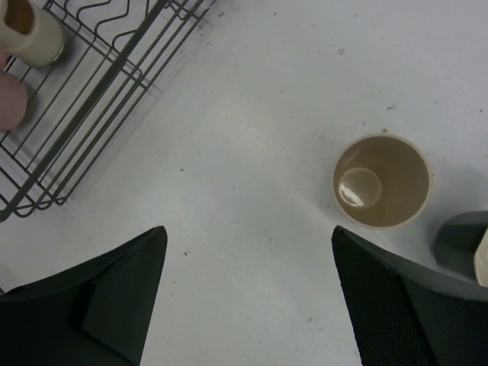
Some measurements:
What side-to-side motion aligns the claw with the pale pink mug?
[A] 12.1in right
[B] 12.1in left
B
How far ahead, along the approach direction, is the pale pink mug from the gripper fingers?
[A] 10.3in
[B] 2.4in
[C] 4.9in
A
